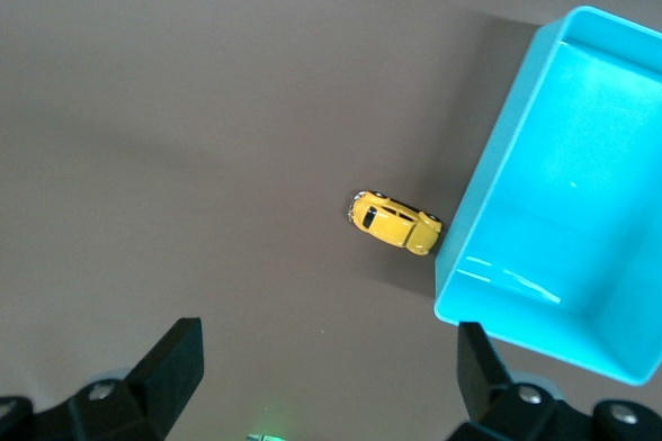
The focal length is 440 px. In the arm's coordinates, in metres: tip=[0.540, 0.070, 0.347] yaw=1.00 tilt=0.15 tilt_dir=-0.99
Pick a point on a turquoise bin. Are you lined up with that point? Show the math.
Turquoise bin: at (581, 249)
Going straight down, the gripper lands at: (368, 149)
Offset right in the image: about 0.254 m
Offset up in the image: about -0.122 m
Image right, in the arm's axes = (cos(yaw), sin(yaw)) = (cos(1.00), sin(1.00)) = (0.540, 0.841)
Image up, in the arm's axes = (-sin(yaw), cos(yaw)) = (-0.841, 0.540)
Move = offset right * image right + offset up * image up = 0.254 * (0.540, 0.841) + (-0.122) * (-0.841, 0.540) = (0.240, 0.148) m
Target = tip + move = (0.540, 0.070) + (0.240, 0.148) = (0.780, 0.218) m
Length of the move = sqrt(0.240^2 + 0.148^2) = 0.282 m
Lined up (within 0.02 m)? 0.282 >= 0.02, so no
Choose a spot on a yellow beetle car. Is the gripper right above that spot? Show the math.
Yellow beetle car: at (394, 222)
Going straight down, the gripper lands at: (368, 149)
Offset right in the image: about 0.030 m
Offset up in the image: about -0.076 m
Image right, in the arm's axes = (cos(yaw), sin(yaw)) = (cos(1.00), sin(1.00)) = (0.540, 0.841)
Image up, in the arm's axes = (-sin(yaw), cos(yaw)) = (-0.841, 0.540)
Move = offset right * image right + offset up * image up = 0.030 * (0.540, 0.841) + (-0.076) * (-0.841, 0.540) = (0.080, -0.016) m
Target = tip + move = (0.540, 0.070) + (0.080, -0.016) = (0.620, 0.054) m
Length of the move = sqrt(0.080^2 + (-0.016)^2) = 0.082 m
Lined up (within 0.02 m)? 0.082 >= 0.02, so no
